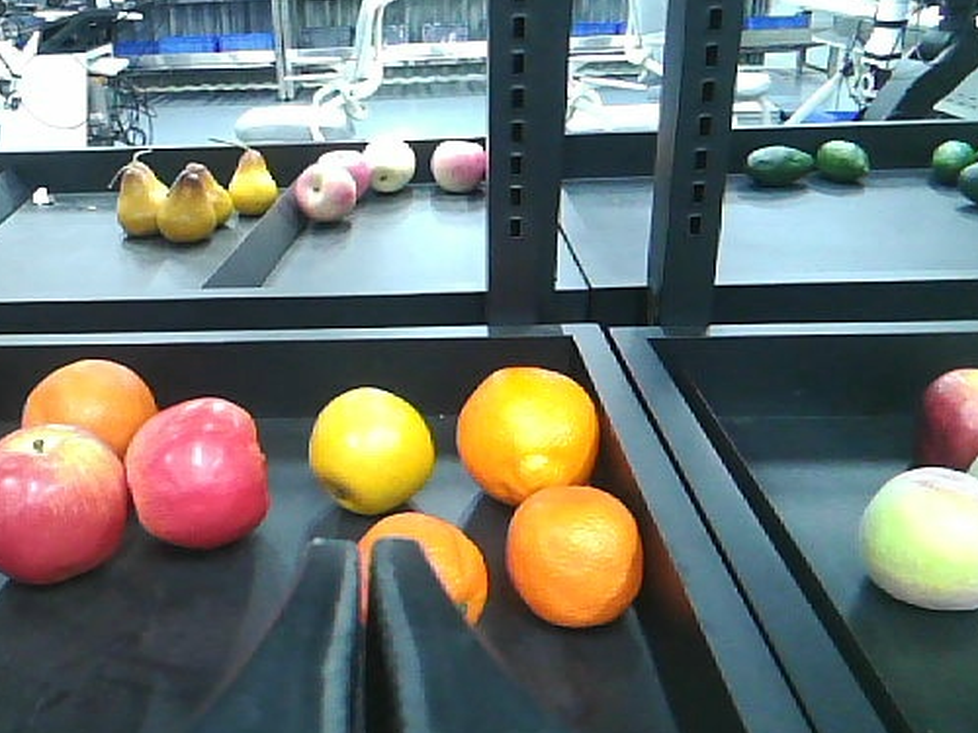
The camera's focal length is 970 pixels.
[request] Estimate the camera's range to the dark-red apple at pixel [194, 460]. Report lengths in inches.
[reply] 22.6
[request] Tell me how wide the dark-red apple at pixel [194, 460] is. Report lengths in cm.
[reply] 8.0
